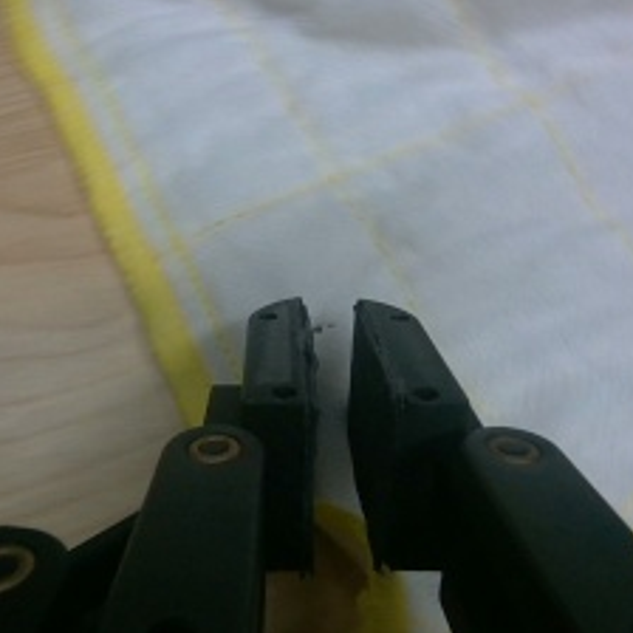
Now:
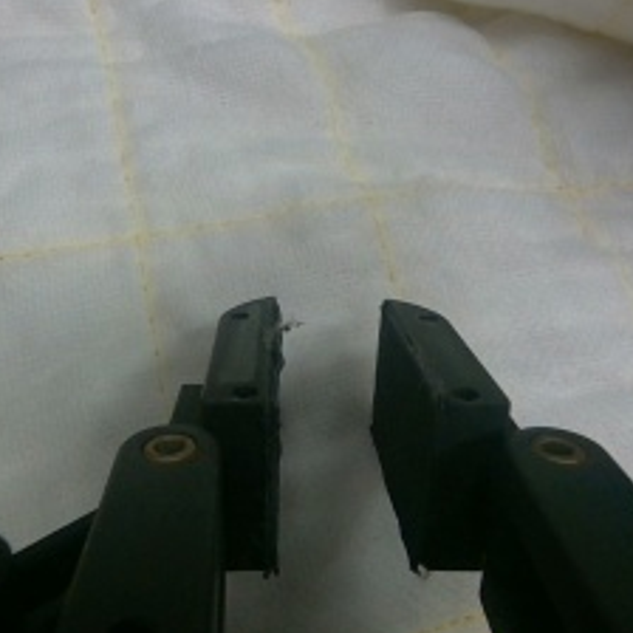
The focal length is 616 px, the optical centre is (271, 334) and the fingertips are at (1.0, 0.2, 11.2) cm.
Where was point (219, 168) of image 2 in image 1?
[386, 100]
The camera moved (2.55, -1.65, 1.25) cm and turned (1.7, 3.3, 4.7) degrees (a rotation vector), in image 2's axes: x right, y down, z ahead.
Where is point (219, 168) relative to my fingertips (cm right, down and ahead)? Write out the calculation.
Same point in image 1: (386, 100)
Lens distortion: small
Without the rotation = (386, 100) rotated by (-1.7, -3.3, -4.7) degrees = (330, 115)
Disparity in x = 330 − 219 = 111 px
Pixels from centre = 330 − 271 = 59 px
Depth = (focal length × move right − pixels from centre × move ahead) / disparity = (616 × 2.55 − 59 × 1.25) / 111 = (1570.8 − 73.75) / 111 = 1497.05 / 111 = 13.5 cm
Right of the camera = (x − centre x) × depth / focal length = (219 − 271) × 13.5 / 616 = -1.1 cm
Down from the camera = (y − centre y) × depth / focal length = (168 − 334) × 13.5 / 616 = -3.6 cm
From the fingertips = (right, down, depth) − fingertips = (-1.1, -3.6, 13.5) − (1.0, 0.2, 11.2) = (-2.1, -3.8, 2.3) cm
Would closing now pinch that exact spot? no
